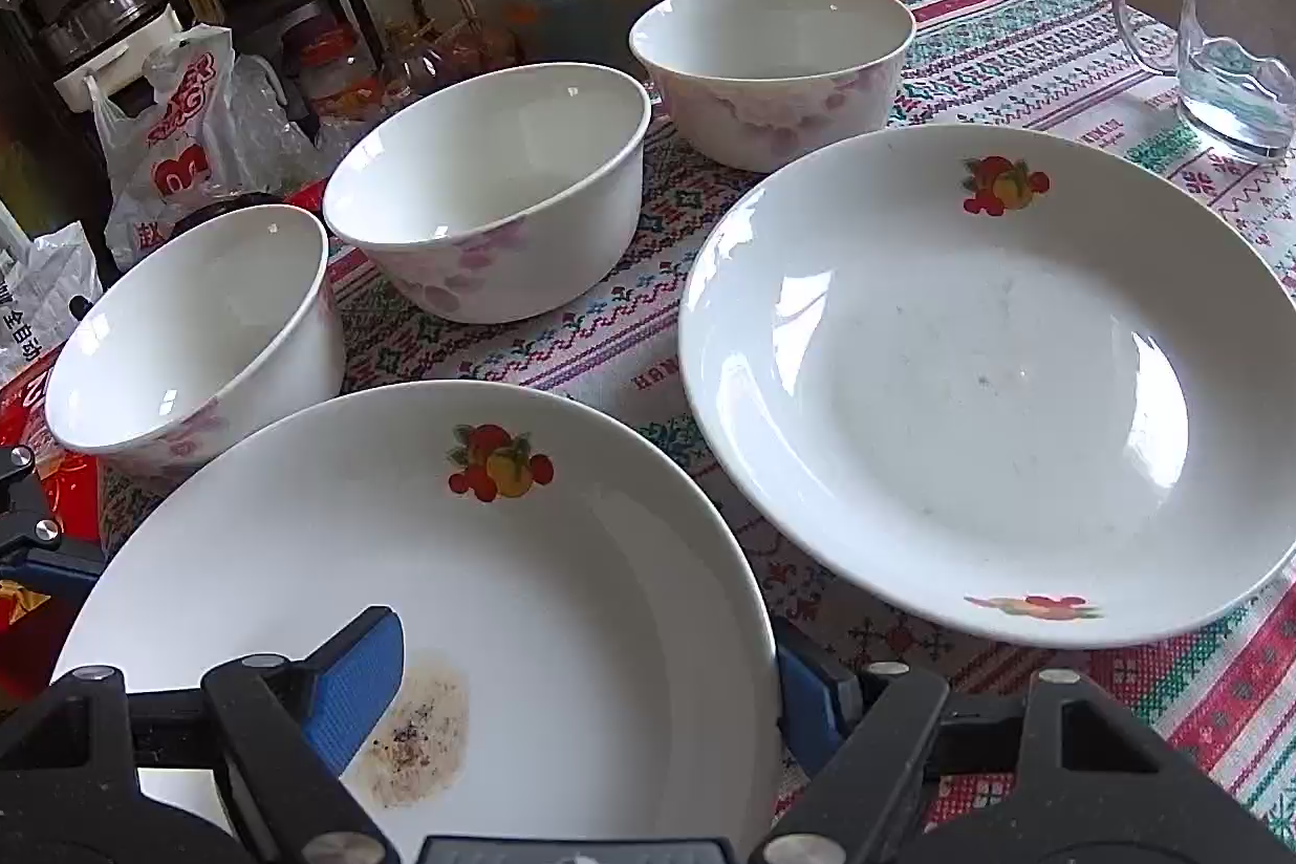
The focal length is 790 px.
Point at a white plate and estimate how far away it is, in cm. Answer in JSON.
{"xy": [1036, 402], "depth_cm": 19.3}
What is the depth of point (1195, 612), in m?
0.117
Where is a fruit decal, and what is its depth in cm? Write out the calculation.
Location: (495, 462)
Edge pixels: (500, 426), (500, 495)
Apparent size = 495 - 426 = 69 px
Actual size ~ 1.6 cm
Depth = focal length * actual size / apparent size = 790 * 1.6 / 69 = 18.3 cm
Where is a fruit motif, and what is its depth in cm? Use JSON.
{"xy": [1054, 609], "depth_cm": 14.0}
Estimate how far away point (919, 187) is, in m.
0.232
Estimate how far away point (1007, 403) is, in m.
0.195
